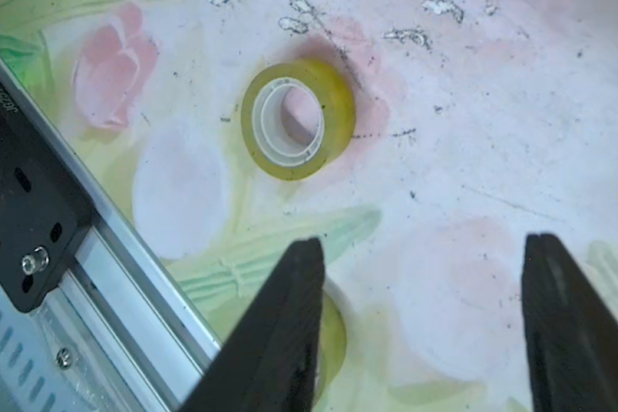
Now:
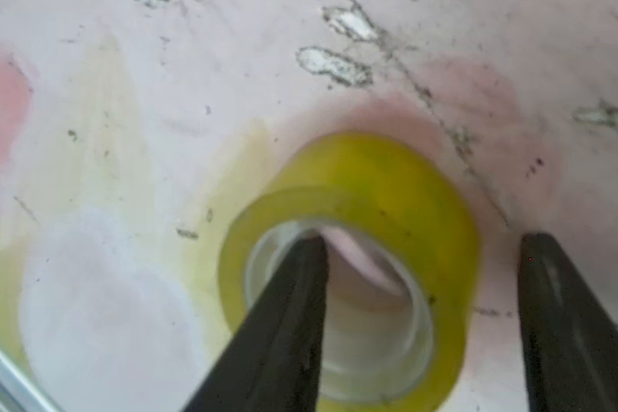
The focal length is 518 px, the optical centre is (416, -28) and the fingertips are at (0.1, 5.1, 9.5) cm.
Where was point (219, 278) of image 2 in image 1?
[237, 141]
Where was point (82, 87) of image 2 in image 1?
[183, 49]
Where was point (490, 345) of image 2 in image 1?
[357, 154]
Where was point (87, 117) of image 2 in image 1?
[184, 64]
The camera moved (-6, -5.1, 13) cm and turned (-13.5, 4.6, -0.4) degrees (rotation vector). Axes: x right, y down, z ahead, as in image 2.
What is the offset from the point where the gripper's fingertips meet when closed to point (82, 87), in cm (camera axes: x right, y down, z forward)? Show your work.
Match in image 1: (183, 49)
Lens distortion: small
Corrected for the turn = (183, 49) rotated by (13.5, -4.6, 0.4) degrees = (133, -75)
Shift in y = -75 - 87 = -162 px
Pixels from centre = -75 - (-28) = -47 px
Depth = (focal length * move down - pixels from centre * move ahead) / shift = (518 * (-5.1) - (-47) * 13) / (-162) = (-2641.8 - (-611)) / (-162) = -2030.8 / (-162) = 12.5 cm
Right of the camera ≈ -8.1 cm
Down from the camera ≈ 2.6 cm
From the fingertips = (right, down, depth) - fingertips = (-8.1, 2.6, 12.5) - (0.1, 5.1, 9.5) = (-8.2, -2.5, 3.0) cm
Would the fingertips close on that exact spot? no
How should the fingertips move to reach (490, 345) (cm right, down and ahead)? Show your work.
Match in image 1: (357, 154)
Lens distortion: small
Corrected for the turn = (357, 154) rotated by (13.5, -4.6, 0.4) degrees = (318, 26)
Shift in y = 26 - 345 = -319 px
Pixels from centre = 26 - (-28) = 54 px
Depth = (focal length * move down - pixels from centre * move ahead) / shift = (518 * (-5.1) - 54 * 13) / (-319) = (-2641.8 - 702) / (-319) = -3343.8 / (-319) = 10.5 cm
Right of the camera ≈ 1.5 cm
Down from the camera ≈ 7.1 cm
From the fingertips = (right, down, depth) - fingertips = (1.5, 7.1, 10.5) - (0.1, 5.1, 9.5) = (1.4, 2.0, 1.0) cm
Would the fingertips close on that exact spot? no
